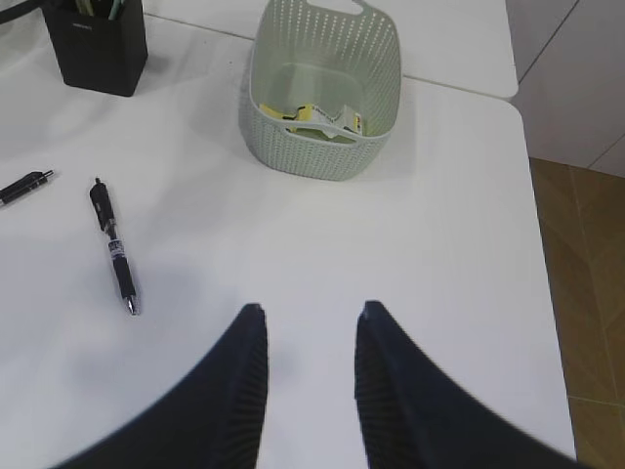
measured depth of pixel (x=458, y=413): 7 cm.
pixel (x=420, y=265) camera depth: 49 cm.
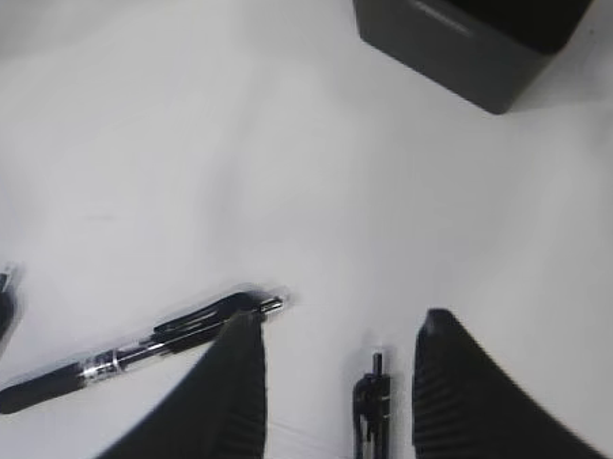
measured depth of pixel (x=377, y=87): 29 cm.
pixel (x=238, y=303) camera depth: 29 cm.
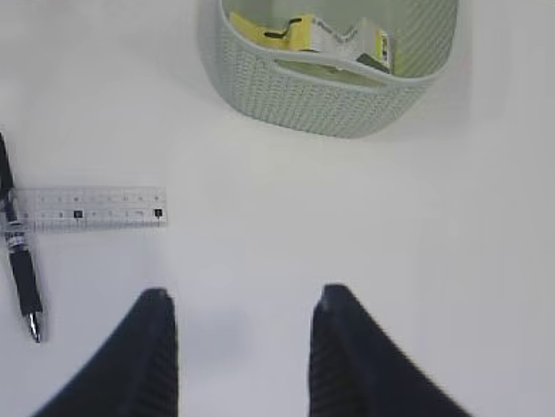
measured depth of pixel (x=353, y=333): 10 cm.
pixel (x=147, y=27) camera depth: 50 cm.
